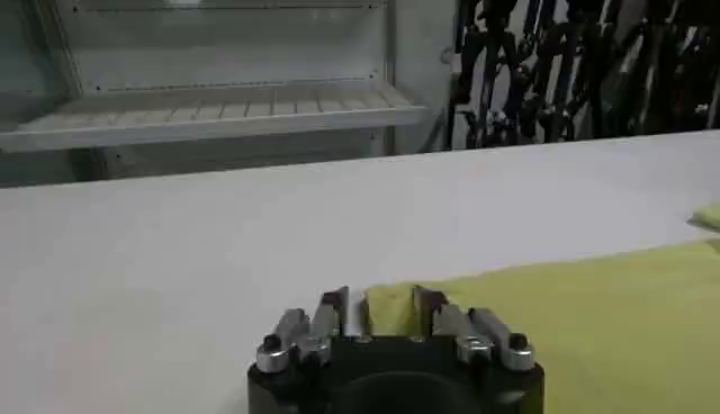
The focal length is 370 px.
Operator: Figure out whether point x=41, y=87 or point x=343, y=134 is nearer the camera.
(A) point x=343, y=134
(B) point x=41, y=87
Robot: B
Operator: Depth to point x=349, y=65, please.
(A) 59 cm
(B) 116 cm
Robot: B
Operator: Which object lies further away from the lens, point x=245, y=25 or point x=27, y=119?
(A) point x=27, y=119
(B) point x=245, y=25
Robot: B
